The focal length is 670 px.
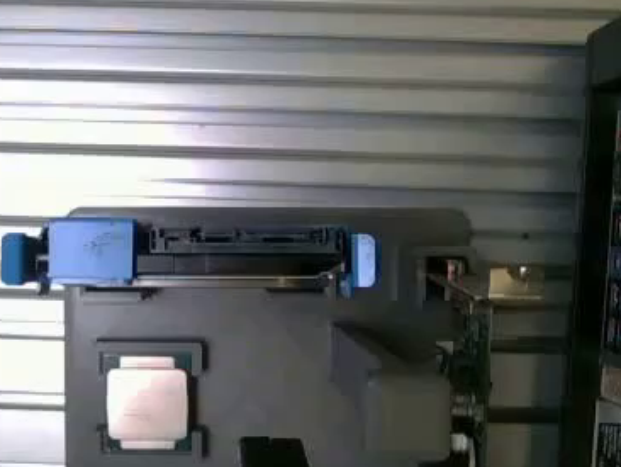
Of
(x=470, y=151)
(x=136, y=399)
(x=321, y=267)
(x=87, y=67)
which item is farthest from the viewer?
(x=470, y=151)

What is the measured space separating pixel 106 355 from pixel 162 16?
18.5 centimetres

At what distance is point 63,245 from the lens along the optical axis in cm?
19.5

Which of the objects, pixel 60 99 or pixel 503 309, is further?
pixel 503 309

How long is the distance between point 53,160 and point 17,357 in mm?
110

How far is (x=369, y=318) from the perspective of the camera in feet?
1.182

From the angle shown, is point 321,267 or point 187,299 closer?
point 321,267

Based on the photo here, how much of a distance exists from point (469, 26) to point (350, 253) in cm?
21.9

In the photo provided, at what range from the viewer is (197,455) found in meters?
0.341

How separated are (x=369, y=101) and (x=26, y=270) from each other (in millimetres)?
228

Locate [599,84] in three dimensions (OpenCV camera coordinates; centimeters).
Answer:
(14.5, -7.5, 36.3)

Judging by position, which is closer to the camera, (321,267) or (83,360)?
(321,267)

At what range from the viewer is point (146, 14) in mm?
359

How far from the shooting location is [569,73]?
15.21 inches

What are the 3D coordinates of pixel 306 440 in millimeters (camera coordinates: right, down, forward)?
(-3, 111, 356)

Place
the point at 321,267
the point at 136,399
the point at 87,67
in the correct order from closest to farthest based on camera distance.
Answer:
the point at 321,267 < the point at 136,399 < the point at 87,67

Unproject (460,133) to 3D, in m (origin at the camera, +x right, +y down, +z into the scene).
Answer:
(0.080, -0.054, 0.378)

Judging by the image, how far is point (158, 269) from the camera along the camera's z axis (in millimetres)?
204

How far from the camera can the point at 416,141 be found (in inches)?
14.77

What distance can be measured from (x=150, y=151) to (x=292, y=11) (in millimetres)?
108

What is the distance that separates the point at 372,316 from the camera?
1.183 ft

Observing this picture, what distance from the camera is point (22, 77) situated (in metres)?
0.352

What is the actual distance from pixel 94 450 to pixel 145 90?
0.646 feet
